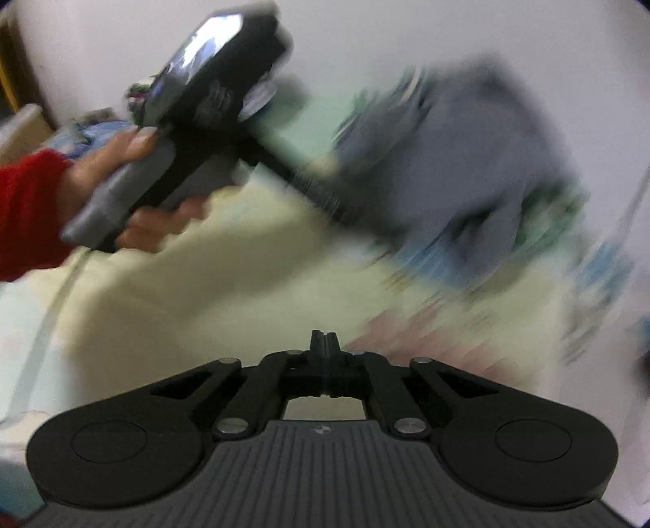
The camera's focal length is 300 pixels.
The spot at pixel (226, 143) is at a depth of 6 in.
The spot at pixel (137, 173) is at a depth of 6 in.
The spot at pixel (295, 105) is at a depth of 20 in.
